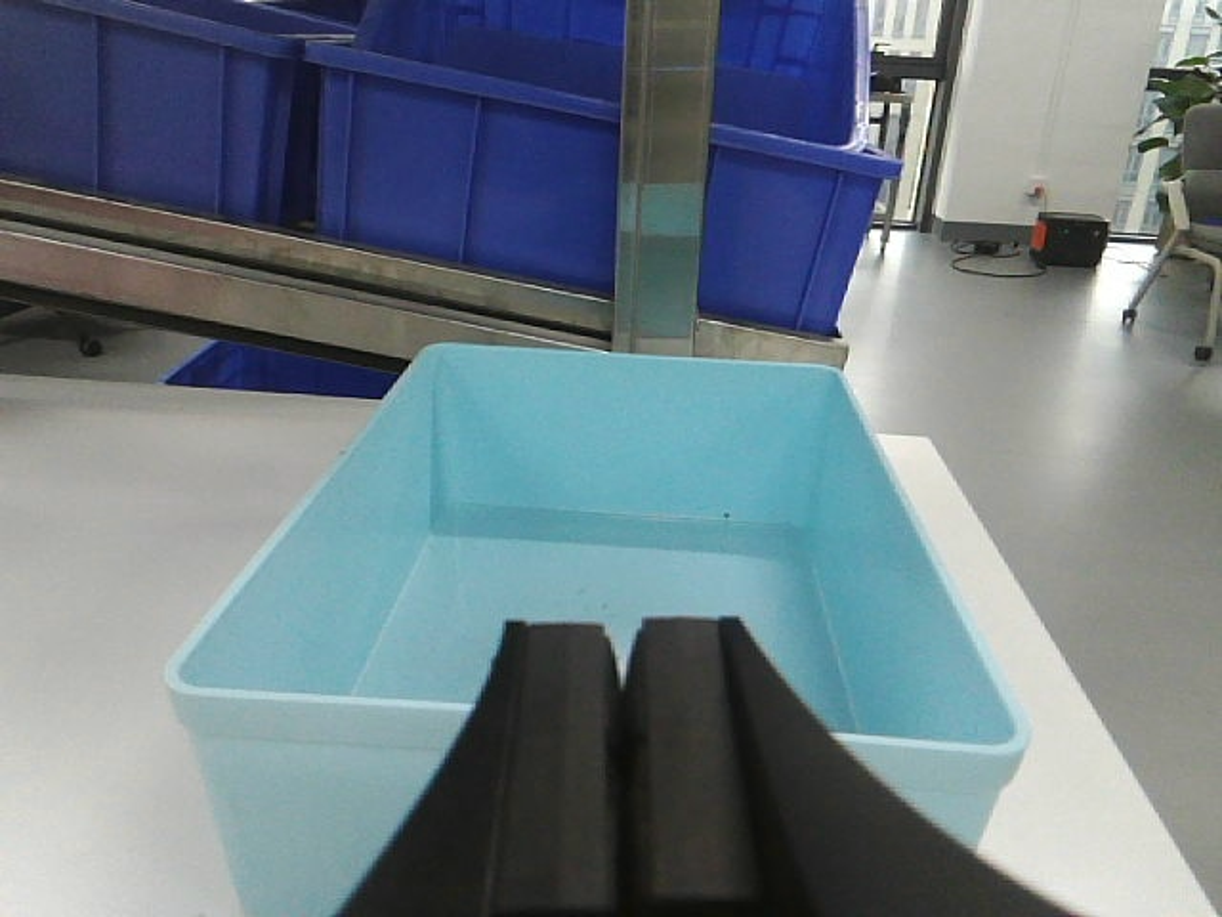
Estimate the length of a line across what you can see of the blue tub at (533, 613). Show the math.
Actual span ≈ 25.9 cm
Opposite edges: (177, 652), (954, 569)
Apparent span = √((954 - 177)² + (652 - 569)²) = 781 px
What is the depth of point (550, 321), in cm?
78.8
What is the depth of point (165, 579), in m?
0.505
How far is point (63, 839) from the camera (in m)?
0.346
